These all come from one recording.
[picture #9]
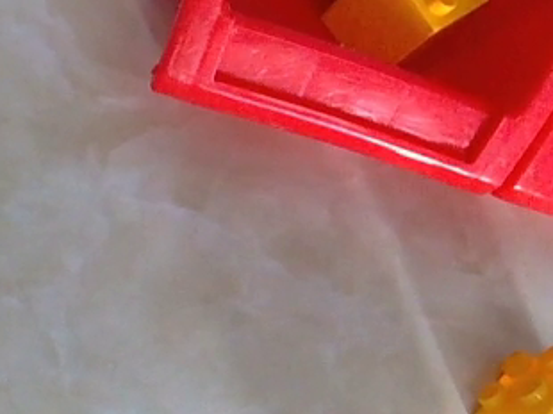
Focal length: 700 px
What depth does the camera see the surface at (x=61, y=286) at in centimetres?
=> 19.2 centimeters
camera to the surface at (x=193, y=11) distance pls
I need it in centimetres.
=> 18.7 centimeters
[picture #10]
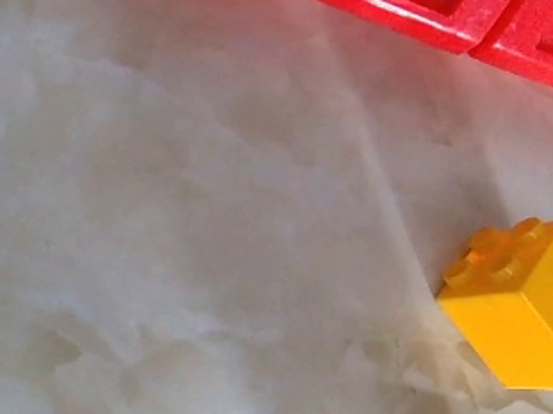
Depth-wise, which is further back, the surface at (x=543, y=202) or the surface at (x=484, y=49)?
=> The surface at (x=543, y=202)
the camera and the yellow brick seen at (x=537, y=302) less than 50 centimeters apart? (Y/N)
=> Y
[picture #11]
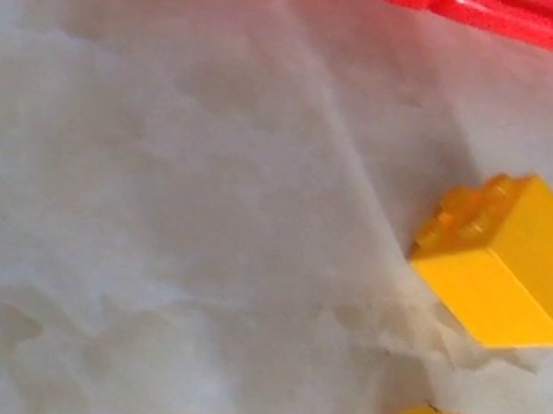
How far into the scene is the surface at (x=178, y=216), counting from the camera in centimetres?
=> 18.7 centimeters
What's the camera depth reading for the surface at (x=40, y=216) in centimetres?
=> 16.6 centimeters
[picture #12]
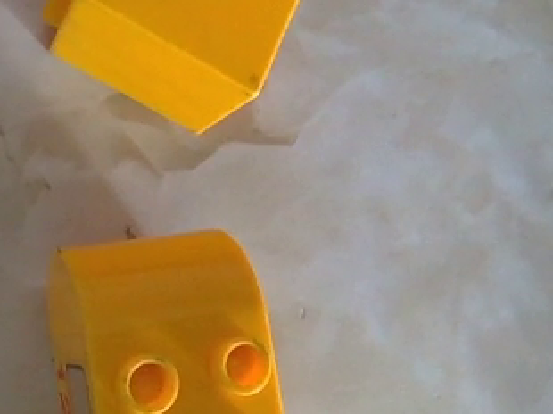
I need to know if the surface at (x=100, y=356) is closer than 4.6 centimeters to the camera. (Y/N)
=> N
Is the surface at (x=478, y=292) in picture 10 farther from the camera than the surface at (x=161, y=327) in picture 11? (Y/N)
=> Y
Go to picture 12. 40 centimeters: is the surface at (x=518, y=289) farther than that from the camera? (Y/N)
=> N
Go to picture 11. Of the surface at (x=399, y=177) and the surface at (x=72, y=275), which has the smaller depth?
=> The surface at (x=72, y=275)
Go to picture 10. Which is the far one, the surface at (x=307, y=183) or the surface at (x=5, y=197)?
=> The surface at (x=307, y=183)
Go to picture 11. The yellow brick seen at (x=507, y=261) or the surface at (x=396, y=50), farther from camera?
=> The surface at (x=396, y=50)
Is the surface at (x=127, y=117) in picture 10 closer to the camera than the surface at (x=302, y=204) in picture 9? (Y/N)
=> Y
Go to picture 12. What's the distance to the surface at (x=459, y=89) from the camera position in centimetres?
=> 19.7 centimeters
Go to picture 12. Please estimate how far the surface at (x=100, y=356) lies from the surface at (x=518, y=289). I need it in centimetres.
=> 12.7 centimeters
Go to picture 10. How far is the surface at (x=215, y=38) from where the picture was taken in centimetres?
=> 20.5 centimeters
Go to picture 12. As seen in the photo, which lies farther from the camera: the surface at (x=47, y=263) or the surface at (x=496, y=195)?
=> The surface at (x=496, y=195)
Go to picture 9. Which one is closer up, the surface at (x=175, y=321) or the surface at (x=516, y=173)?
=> The surface at (x=175, y=321)
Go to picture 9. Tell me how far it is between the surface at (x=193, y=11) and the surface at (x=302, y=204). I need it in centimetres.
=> 8.0 centimeters
